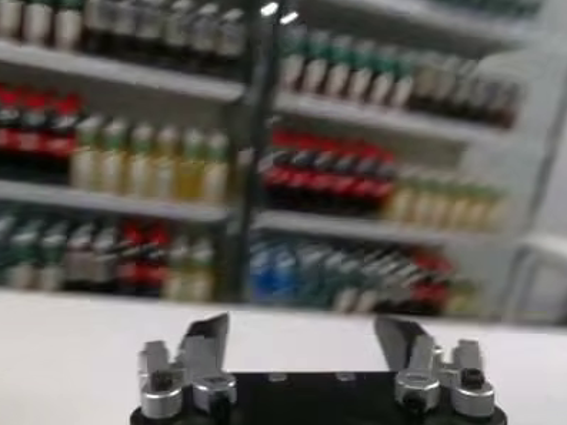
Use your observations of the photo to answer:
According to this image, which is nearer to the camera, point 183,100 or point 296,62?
point 296,62

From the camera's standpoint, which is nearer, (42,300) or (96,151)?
(42,300)

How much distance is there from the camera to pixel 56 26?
1214 millimetres

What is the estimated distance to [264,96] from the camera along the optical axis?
1245 millimetres

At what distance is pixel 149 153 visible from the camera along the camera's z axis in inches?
52.54

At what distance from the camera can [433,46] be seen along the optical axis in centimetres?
173.8

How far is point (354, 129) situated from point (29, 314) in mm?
1415

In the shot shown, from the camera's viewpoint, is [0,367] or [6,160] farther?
[6,160]

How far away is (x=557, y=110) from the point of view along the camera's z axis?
1.505 meters

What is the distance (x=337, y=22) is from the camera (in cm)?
160.6

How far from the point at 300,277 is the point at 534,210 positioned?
81.0 cm

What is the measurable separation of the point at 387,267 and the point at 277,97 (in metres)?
0.693

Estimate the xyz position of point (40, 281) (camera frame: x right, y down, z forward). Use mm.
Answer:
(-694, 197, 1320)

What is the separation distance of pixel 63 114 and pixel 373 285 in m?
1.086

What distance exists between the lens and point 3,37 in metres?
1.195

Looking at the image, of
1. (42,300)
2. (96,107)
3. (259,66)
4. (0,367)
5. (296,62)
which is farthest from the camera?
(96,107)

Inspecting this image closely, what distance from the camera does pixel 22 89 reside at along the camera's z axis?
1371 mm

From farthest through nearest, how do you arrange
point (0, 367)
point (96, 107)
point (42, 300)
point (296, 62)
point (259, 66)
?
1. point (96, 107)
2. point (296, 62)
3. point (259, 66)
4. point (42, 300)
5. point (0, 367)

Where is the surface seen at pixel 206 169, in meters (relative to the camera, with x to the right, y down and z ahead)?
(-0.227, -0.128, 1.381)

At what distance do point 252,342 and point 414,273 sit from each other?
1.176m

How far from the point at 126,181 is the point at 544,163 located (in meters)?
1.315

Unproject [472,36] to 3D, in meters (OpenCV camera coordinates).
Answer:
(0.629, -0.589, 1.585)

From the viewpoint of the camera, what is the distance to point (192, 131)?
139.8cm
